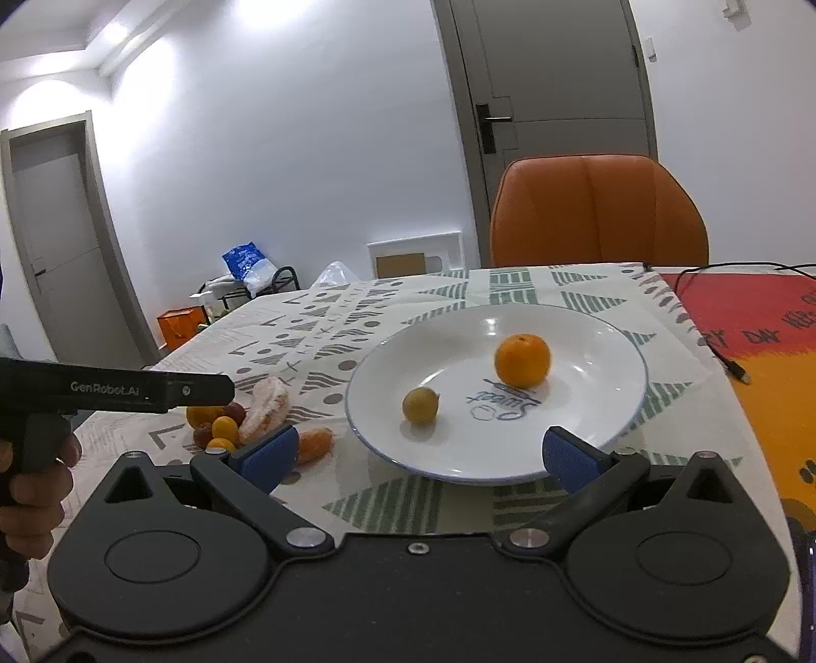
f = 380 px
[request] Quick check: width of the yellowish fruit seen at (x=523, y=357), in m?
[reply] Close to 0.044 m.
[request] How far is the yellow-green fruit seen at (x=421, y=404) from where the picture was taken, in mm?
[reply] It's about 257 mm away.
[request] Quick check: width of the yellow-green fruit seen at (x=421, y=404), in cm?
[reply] Maybe 2.5 cm.
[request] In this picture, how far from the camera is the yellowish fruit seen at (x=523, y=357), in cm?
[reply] It's about 27.5 cm away.
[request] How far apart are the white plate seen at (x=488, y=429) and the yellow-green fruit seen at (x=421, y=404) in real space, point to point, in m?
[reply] It comes to 0.049 m.
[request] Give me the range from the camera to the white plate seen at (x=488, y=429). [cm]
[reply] Around 25.0 cm.
